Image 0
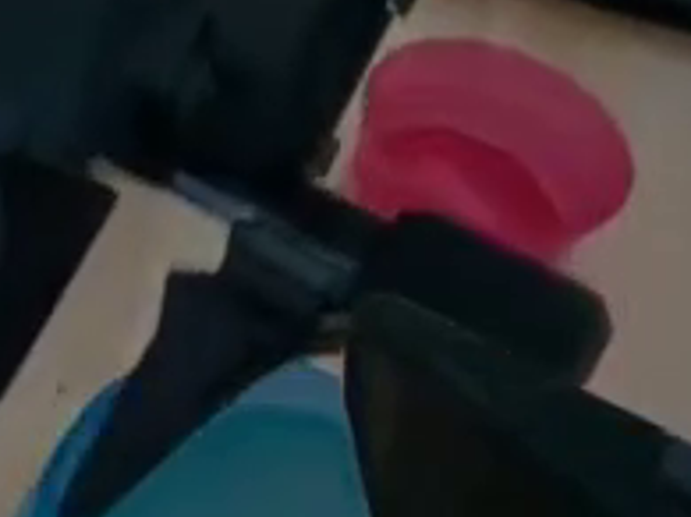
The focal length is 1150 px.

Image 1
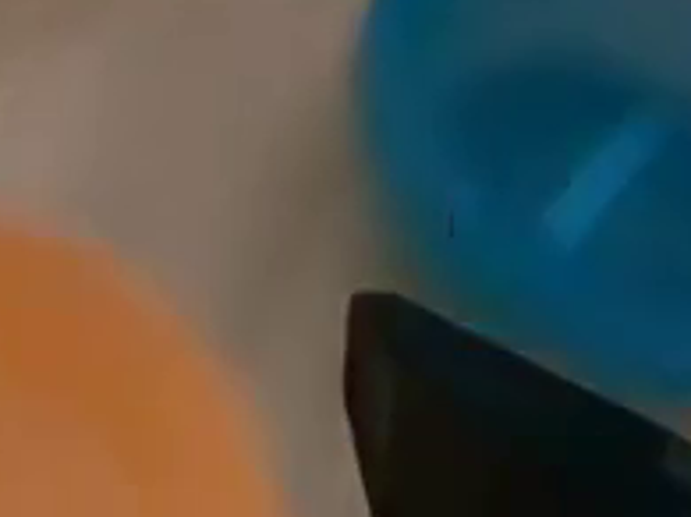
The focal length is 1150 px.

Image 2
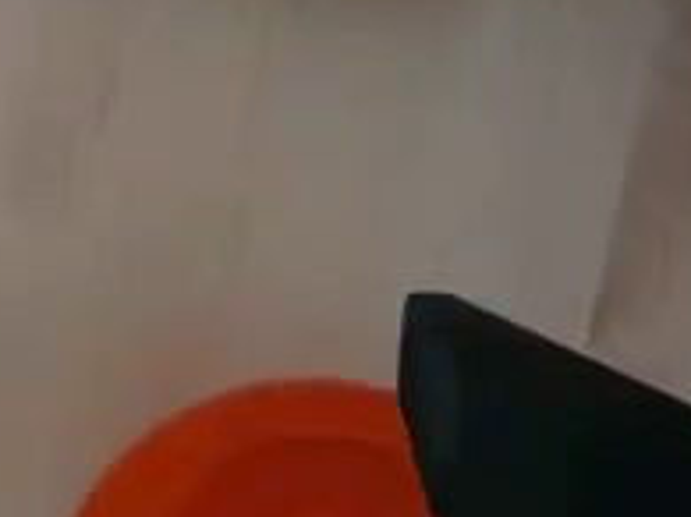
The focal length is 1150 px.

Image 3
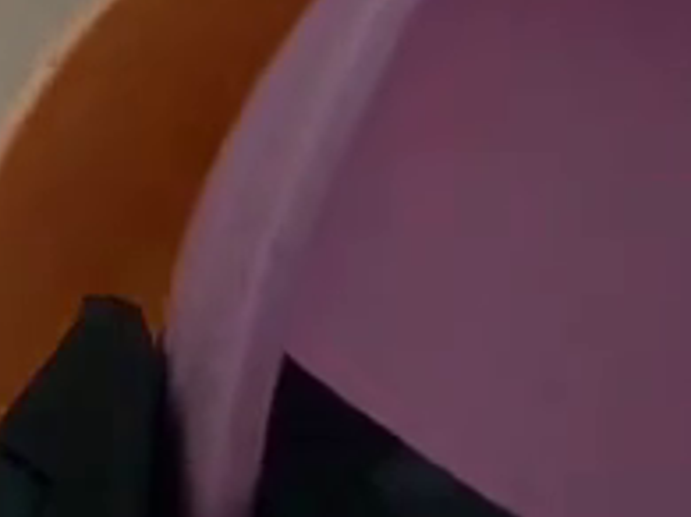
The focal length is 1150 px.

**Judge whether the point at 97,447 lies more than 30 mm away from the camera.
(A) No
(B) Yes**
(B)

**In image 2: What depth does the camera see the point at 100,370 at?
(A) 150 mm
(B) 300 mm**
(B)

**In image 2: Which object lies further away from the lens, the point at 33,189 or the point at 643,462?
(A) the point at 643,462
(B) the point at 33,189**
(B)

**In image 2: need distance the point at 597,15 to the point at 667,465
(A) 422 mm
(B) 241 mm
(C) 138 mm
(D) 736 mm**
(B)

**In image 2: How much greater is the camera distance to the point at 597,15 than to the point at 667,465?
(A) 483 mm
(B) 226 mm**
(B)

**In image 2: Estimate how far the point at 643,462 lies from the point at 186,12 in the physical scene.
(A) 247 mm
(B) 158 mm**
(A)

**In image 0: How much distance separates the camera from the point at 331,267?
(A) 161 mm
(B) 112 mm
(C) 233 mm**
(C)

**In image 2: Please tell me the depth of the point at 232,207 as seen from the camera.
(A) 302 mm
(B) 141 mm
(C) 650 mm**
(A)

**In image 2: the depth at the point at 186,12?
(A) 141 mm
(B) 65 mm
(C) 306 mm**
(C)

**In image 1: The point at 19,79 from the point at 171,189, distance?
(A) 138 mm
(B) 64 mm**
(B)

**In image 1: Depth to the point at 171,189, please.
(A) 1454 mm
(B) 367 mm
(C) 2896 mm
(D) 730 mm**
(B)

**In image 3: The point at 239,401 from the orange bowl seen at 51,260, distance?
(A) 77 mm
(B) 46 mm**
(A)

